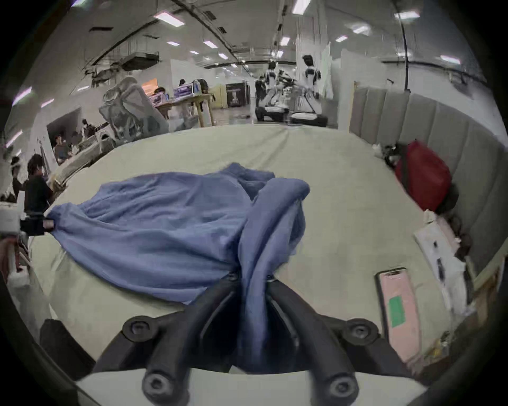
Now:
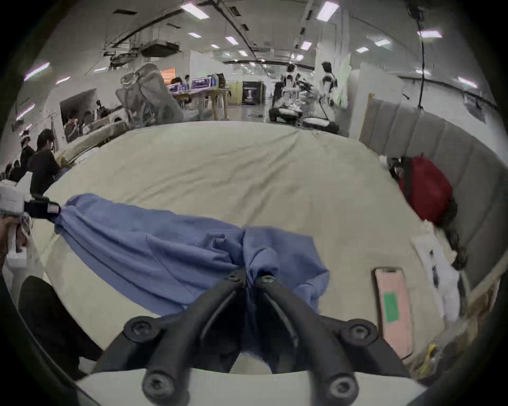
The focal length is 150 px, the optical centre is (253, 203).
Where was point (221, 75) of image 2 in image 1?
[202, 81]
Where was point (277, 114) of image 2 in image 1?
[264, 113]
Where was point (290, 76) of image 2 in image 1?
[272, 73]
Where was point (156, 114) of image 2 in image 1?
[141, 127]
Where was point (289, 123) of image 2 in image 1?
[276, 120]
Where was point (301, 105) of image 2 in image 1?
[287, 101]
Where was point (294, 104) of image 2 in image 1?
[279, 101]
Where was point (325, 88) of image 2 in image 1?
[308, 81]
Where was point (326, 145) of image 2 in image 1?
[316, 140]
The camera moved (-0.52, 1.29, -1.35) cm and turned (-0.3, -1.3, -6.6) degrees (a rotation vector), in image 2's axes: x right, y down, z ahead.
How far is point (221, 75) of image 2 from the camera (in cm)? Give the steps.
Same point in image 1: (202, 81)
Lens distortion: too large to triangulate
Depth ≈ 155.4 cm
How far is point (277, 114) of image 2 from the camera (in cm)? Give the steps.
Same point in image 1: (264, 113)
Lens distortion: too large to triangulate
Depth ≈ 318.3 cm
